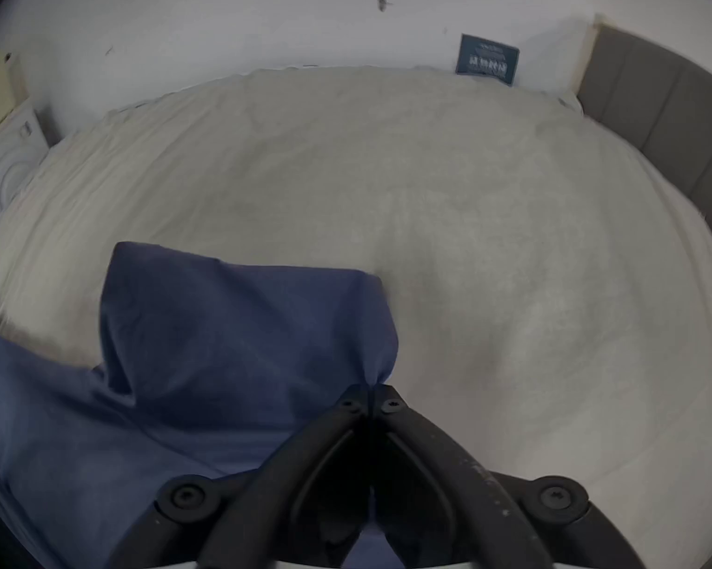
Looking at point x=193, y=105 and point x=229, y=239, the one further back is point x=193, y=105.
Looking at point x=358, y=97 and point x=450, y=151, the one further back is point x=358, y=97.
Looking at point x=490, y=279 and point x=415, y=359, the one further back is point x=490, y=279.
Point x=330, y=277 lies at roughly 14.6 cm from the camera.
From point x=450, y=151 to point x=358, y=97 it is 19.8 cm.
